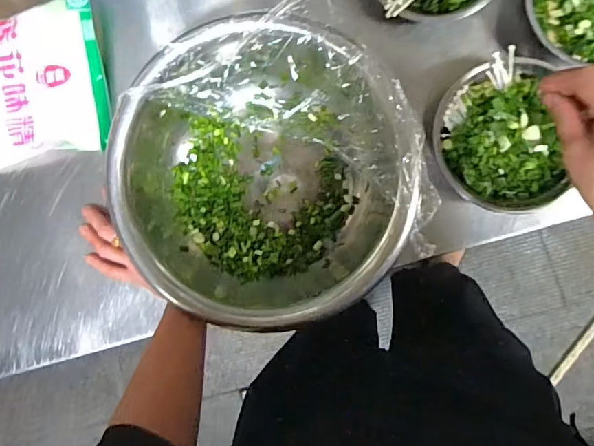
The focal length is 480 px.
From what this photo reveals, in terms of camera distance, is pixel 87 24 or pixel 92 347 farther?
pixel 92 347

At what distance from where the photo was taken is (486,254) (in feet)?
4.25

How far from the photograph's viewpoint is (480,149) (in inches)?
18.96

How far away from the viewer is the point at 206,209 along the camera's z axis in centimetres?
52.5

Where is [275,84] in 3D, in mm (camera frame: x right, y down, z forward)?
(-25, -153, 511)

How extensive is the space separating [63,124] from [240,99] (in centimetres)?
19.9

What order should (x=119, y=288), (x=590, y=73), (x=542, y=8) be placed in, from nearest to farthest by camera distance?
1. (x=590, y=73)
2. (x=542, y=8)
3. (x=119, y=288)

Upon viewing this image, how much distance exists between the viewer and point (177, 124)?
49.8 cm

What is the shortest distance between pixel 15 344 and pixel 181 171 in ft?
0.98

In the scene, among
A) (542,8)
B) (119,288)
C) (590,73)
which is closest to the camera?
(590,73)

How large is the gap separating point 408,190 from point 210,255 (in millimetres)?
222

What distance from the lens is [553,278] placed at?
4.204 ft

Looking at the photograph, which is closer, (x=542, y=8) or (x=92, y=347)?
(x=542, y=8)

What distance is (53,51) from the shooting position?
497 millimetres

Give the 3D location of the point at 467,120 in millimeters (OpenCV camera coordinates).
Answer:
(172, -106, 489)

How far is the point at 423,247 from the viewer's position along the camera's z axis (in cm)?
44.1

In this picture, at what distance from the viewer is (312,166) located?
20.66 inches

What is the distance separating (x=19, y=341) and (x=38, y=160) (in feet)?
0.72

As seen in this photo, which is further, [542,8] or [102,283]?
[102,283]

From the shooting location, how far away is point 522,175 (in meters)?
0.49

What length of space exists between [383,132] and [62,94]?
355 millimetres

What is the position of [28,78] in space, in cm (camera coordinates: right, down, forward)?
(-30.1, -16.1, 49.8)

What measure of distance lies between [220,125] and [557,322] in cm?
111.2
